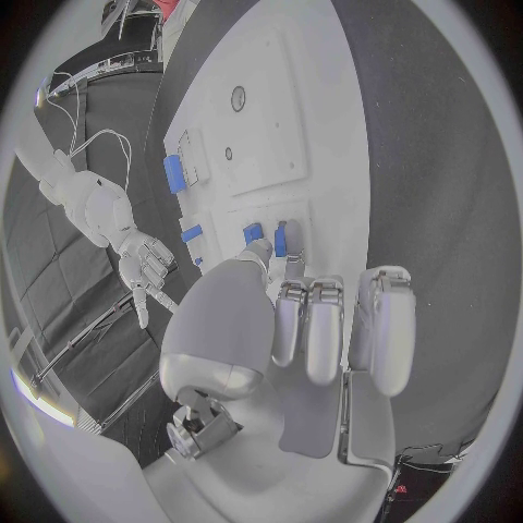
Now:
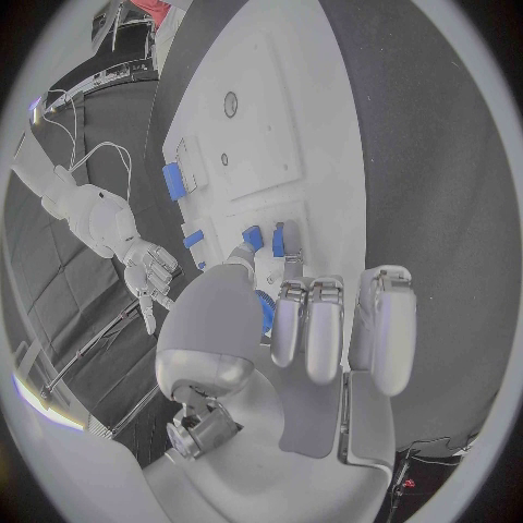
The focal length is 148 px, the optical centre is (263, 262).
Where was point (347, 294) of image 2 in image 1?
[346, 295]
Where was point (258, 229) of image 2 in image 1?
[260, 226]
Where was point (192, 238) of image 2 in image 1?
[190, 232]
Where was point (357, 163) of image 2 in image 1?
[363, 167]
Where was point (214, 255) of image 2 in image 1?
[211, 251]
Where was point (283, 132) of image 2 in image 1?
[291, 130]
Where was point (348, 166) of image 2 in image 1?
[353, 168]
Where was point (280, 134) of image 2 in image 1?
[287, 132]
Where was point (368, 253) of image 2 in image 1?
[370, 257]
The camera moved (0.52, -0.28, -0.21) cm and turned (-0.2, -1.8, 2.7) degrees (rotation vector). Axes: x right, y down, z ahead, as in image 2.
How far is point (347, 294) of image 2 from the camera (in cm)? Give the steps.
Match in image 1: (346, 295)
Lens distortion: too large to triangulate
Depth by eye ≈ 13.7 cm
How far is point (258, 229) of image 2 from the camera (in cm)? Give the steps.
Match in image 1: (260, 226)
Lens distortion: too large to triangulate
Depth by eye ≈ 16.8 cm
